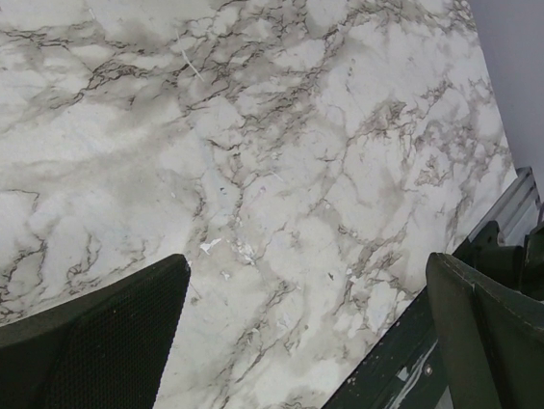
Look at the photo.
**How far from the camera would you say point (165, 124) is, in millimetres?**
It's 303 millimetres away.

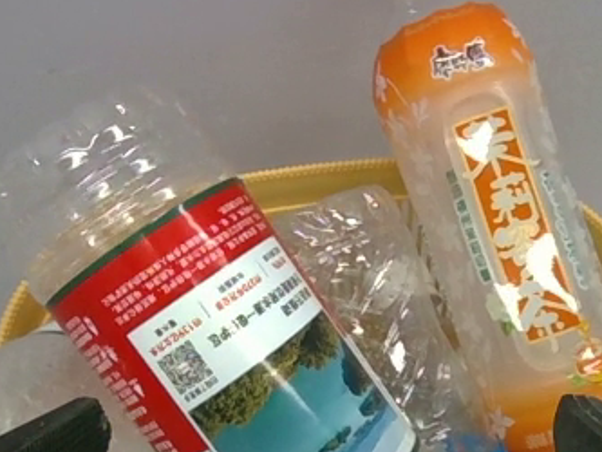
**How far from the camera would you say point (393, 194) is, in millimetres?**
It's 323 millimetres away.

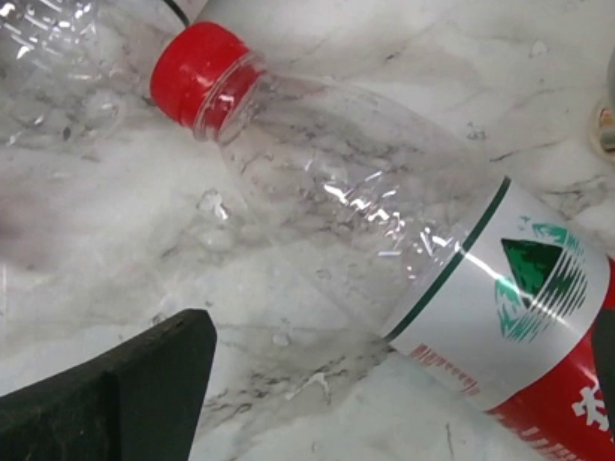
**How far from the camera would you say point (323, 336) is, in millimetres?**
It's 231 millimetres away.

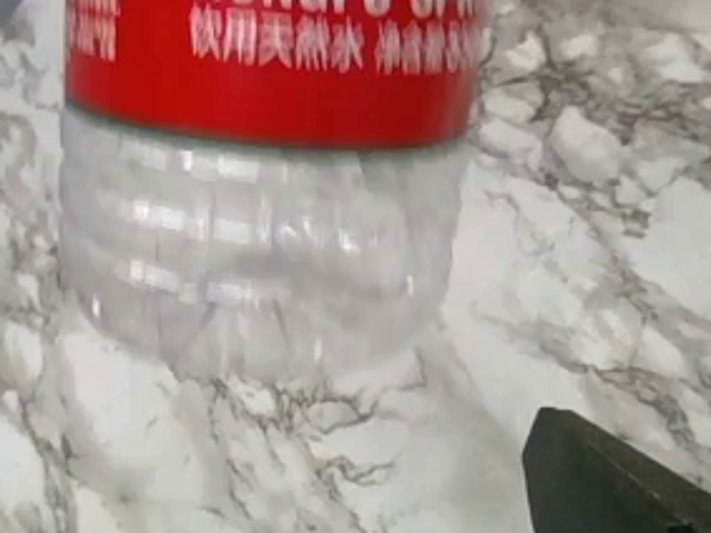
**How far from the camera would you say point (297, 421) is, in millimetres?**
It's 475 millimetres away.

